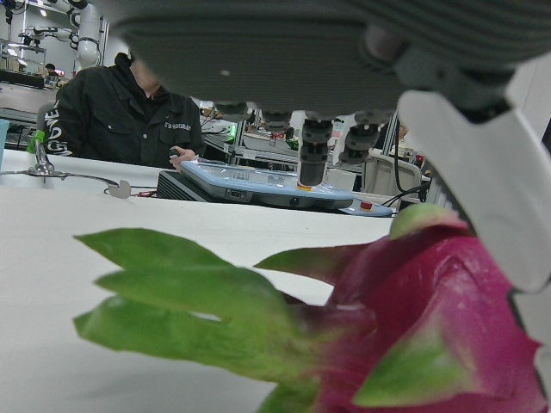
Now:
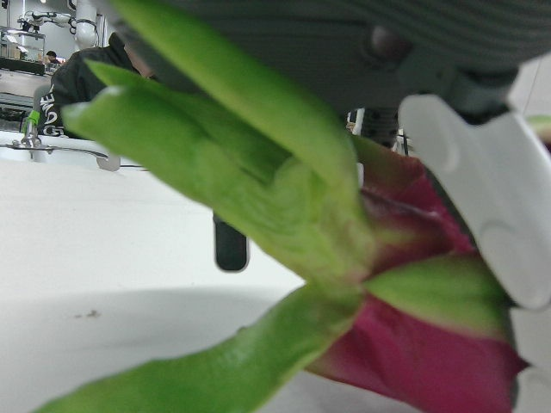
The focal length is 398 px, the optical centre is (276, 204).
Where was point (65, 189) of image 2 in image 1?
[82, 218]
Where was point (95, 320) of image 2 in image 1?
hidden
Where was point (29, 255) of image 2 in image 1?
[59, 285]
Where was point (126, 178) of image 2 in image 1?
[135, 206]
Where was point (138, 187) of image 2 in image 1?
[147, 215]
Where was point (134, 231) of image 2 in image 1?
hidden
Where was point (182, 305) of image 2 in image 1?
hidden
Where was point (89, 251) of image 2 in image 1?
hidden
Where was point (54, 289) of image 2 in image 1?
hidden
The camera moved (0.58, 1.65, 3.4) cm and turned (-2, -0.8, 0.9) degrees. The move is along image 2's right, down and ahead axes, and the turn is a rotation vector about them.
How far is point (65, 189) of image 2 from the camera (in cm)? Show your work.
Same point in image 1: (82, 218)
Lens distortion: small
With the camera's turn undone = (82, 218) rotated by (2, 0.8, -0.9) degrees = (89, 207)
Disparity in x = 89 - 65 = 24 px
Pixels from centre = 89 - 276 = -187 px
Depth = (focal length * move right - pixels from centre * move ahead) / disparity = (398 * 0.58 - (-187) * 3.4) / 24 = (230.84 - (-635.8)) / 24 = 866.64 / 24 = 36.1 cm
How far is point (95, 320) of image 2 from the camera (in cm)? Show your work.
Same point in image 1: hidden, so can't triangulate
Depth ~ 18.5 cm
